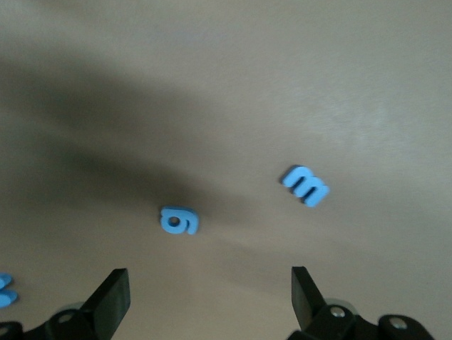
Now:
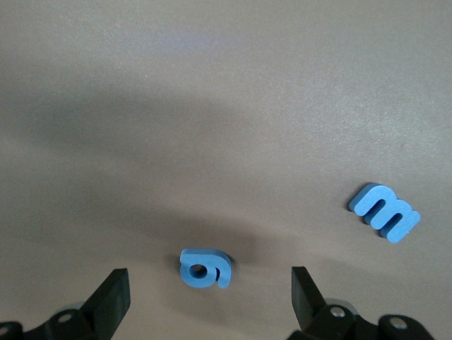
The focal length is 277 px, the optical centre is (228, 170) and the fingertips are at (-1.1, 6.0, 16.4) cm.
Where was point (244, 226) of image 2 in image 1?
[208, 190]
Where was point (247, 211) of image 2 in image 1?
[211, 180]
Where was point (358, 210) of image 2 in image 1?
[287, 183]
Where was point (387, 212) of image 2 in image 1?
[306, 185]
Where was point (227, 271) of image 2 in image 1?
[195, 222]
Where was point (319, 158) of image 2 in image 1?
[262, 145]
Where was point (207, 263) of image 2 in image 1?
[181, 216]
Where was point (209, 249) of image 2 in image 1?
[183, 206]
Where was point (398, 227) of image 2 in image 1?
[314, 196]
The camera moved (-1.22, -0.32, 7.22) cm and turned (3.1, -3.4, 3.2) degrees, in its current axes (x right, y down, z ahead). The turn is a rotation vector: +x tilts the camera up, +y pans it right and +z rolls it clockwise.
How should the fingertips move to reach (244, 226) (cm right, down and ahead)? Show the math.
In image 1: (208, 190)
Lens distortion: small
Without the rotation = (208, 190) rotated by (-3.1, 3.4, -3.2) degrees = (226, 206)
Disparity in y = 206 - 226 = -20 px
Pixels from centre = 206 - 170 = 36 px
Depth = (focal length * move down - pixels from centre * move ahead) / disparity = (277 * (-0.32) - 36 * 7.22) / (-20) = (-88.64 - 259.92) / (-20) = -348.56 / (-20) = 17.4 cm
Right of the camera = (x - centre x) * depth / focal length = (244 - 228) * 17.4 / 277 = 1.0 cm
Down from the camera = (y - centre y) * depth / focal length = (226 - 170) * 17.4 / 277 = 3.5 cm
Offset = (right, down, depth) - fingertips = (1.0, 3.5, 17.4) - (-1.1, 6.0, 16.4) = (2.1, -2.5, 1.0) cm
Between the fingers? no
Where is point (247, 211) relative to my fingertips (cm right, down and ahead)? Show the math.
In image 1: (211, 180)
Lens distortion: small
Without the rotation = (211, 180) rotated by (-3.1, 3.4, -3.2) degrees = (228, 195)
Disparity in x = 228 - 247 = -19 px
Pixels from centre = 228 - 228 = 0 px
Depth = (focal length * move right - pixels from centre * move ahead) / disparity = (277 * (-1.22) - 0 * 7.22) / (-19) = (-337.94 - 0) / (-19) = -337.94 / (-19) = 17.8 cm
Right of the camera = (x - centre x) * depth / focal length = (247 - 228) * 17.8 / 277 = 1.2 cm
Down from the camera = (y - centre y) * depth / focal length = (211 - 170) * 17.8 / 277 = 2.6 cm
Offset = (right, down, depth) - fingertips = (1.2, 2.6, 17.8) - (-1.1, 6.0, 16.4) = (2.3, -3.4, 1.4) cm
Between the fingers? no
